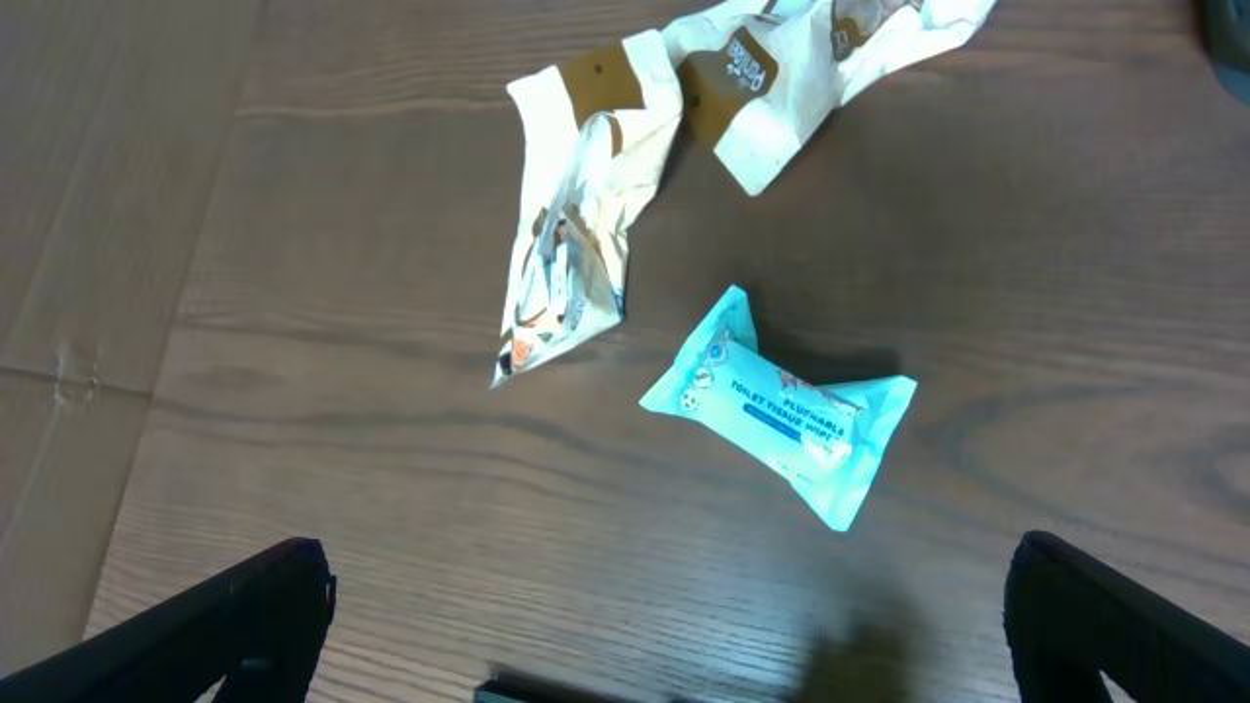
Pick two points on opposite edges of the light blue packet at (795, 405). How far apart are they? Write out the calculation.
Actual span ≈ 11.9 cm
Edges: (689, 336), (881, 460)
Span in pixels = √((881 − 689)² + (460 − 336)²) = 229 px
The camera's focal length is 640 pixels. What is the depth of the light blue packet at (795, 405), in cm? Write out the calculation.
Depth = focal length × actual span ÷ span in pixels = 640 × 11.9 ÷ 229 = 33.3 cm
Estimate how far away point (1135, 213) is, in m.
0.331
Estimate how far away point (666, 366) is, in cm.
39.0
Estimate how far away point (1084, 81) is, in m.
0.353
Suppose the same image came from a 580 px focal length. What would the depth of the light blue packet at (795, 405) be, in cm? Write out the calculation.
Depth = focal length × actual span ÷ span in pixels = 580 × 11.9 ÷ 229 = 30.1 cm
